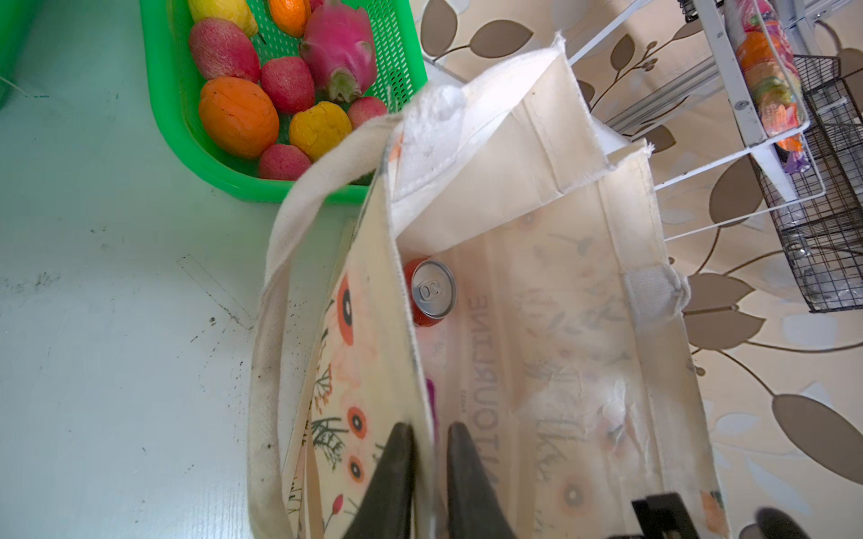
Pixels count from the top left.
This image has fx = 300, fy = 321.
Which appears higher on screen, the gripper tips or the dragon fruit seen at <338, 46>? In the photo, the dragon fruit seen at <338, 46> appears higher than the gripper tips.
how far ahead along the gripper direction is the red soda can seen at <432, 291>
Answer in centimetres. 18.5 cm or so.
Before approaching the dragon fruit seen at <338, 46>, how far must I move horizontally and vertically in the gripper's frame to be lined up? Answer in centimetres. Go 9.5 cm to the left and 14.4 cm up.
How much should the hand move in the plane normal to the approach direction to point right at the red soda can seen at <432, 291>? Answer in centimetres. The alignment correction needed for the red soda can seen at <432, 291> in the tool frame is 0.4 cm to the right and 5.7 cm down.
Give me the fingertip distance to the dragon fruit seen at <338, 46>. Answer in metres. Distance is 0.375 m.
